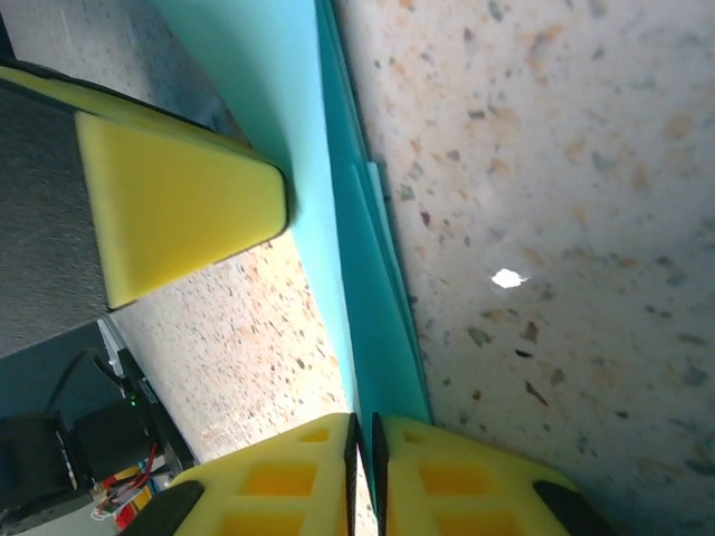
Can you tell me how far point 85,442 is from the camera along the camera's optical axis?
15.01 inches

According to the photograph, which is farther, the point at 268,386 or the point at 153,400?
the point at 153,400

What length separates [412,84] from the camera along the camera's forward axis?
0.067m

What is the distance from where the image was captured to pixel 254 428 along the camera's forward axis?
0.190 m

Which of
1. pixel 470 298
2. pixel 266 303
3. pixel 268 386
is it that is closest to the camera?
pixel 470 298

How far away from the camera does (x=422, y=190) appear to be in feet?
0.234

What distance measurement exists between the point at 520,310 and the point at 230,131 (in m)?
0.092

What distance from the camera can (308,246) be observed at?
0.326 ft

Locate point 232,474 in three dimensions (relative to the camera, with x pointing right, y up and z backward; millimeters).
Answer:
(-19, -30, -65)

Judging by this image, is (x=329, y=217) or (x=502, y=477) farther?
(x=329, y=217)

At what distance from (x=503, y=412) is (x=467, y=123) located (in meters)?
0.047

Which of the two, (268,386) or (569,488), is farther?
(268,386)

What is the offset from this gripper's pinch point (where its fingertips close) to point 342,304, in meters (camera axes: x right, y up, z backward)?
(-0.005, 0.028, 0.004)

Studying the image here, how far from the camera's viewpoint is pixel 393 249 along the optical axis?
0.080 m

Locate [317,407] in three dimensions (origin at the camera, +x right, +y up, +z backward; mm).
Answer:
(-12, -40, -130)

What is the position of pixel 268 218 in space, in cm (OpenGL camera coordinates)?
(-2.0, 1.2, -9.6)

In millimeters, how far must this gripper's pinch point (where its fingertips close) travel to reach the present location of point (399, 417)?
11

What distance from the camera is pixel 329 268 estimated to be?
3.72 inches

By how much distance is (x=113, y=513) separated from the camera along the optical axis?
1.284 ft

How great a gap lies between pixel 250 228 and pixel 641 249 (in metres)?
0.071

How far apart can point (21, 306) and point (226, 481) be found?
0.049m

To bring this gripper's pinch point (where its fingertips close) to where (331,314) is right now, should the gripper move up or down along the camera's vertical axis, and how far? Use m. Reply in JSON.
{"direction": "up", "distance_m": 0.025}

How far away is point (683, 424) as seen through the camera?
51mm

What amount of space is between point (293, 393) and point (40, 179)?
3.74 inches

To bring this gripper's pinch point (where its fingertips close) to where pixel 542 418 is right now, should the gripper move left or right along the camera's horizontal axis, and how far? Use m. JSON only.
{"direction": "right", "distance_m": 0.027}

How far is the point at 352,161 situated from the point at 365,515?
10.1 cm

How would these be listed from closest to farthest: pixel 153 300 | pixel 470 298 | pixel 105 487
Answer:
pixel 470 298
pixel 153 300
pixel 105 487
